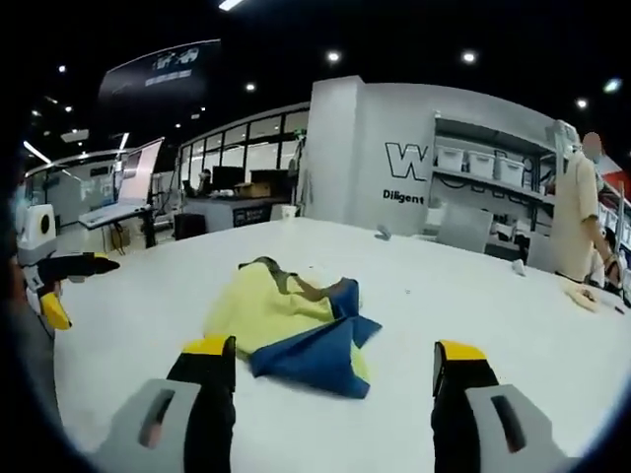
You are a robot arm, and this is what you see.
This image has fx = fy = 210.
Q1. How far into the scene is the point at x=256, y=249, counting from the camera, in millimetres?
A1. Approximately 592 millimetres.

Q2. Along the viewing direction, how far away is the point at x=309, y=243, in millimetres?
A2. Approximately 690 millimetres.

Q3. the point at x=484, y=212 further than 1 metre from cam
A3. Yes.

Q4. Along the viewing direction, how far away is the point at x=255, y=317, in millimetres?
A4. Approximately 250 millimetres.

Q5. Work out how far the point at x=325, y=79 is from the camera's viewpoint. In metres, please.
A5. Approximately 2.431 metres.

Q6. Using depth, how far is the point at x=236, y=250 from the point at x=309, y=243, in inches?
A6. Approximately 9.5 inches.

